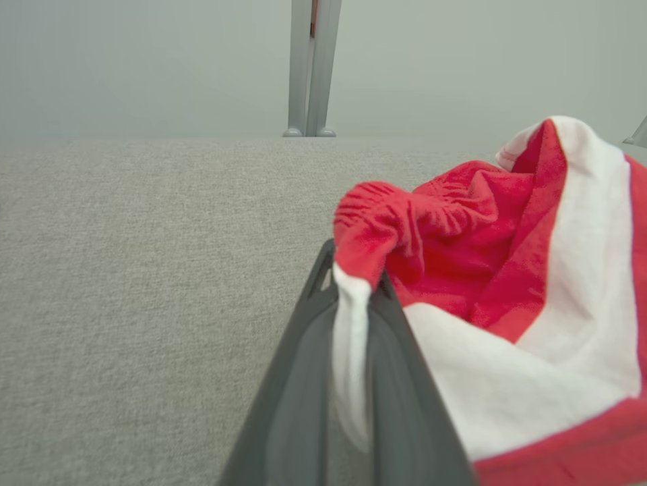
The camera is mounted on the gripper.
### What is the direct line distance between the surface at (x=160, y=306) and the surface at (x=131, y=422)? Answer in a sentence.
Taking depth into account, the surface at (x=160, y=306) and the surface at (x=131, y=422) are 54 millimetres apart.

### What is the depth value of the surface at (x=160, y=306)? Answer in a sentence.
The estimated depth of the surface at (x=160, y=306) from the camera is 171 millimetres.

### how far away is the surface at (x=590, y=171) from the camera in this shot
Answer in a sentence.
The z-distance from the camera to the surface at (x=590, y=171) is 120 millimetres.

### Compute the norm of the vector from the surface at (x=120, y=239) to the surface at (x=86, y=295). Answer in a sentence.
Measured point to point, the surface at (x=120, y=239) and the surface at (x=86, y=295) are 41 millimetres apart.

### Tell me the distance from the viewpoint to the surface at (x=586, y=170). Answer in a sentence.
From the lens, the surface at (x=586, y=170) is about 121 millimetres away.

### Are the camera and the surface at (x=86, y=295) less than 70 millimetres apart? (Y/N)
N

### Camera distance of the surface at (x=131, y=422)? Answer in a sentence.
The picture puts the surface at (x=131, y=422) at a depth of 134 millimetres.

